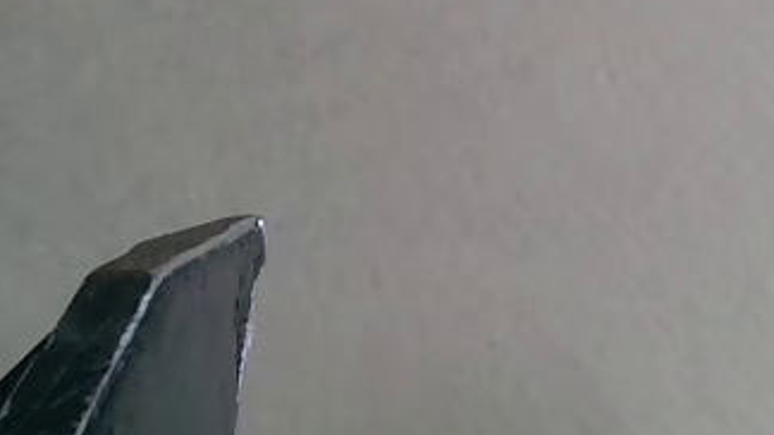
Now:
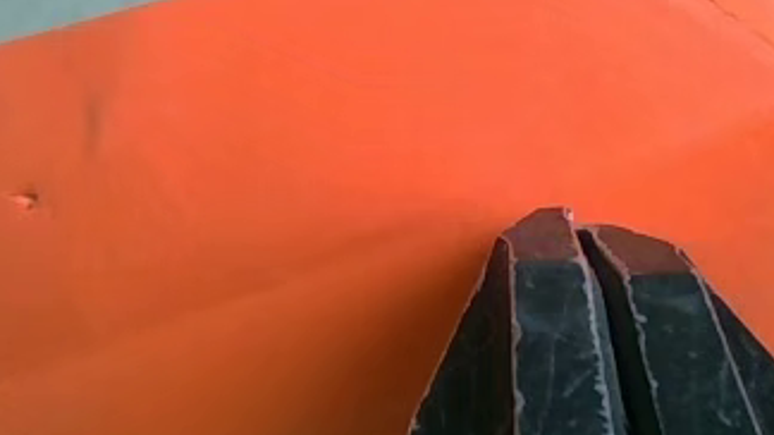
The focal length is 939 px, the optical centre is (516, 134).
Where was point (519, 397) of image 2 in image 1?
on the gripper
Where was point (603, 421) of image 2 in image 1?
on the gripper
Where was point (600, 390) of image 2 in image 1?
on the gripper
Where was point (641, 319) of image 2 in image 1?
on the gripper
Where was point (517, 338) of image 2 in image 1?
on the gripper
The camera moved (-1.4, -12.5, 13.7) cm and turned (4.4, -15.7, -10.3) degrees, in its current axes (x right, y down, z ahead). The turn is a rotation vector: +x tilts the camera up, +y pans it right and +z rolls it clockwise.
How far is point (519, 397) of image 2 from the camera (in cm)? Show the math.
Match in image 1: it moves with the camera, so can't triangulate
Depth by eye ~ 6.5 cm
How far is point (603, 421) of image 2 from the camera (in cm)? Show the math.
Match in image 1: it moves with the camera, so can't triangulate
Depth by eye ~ 6.3 cm
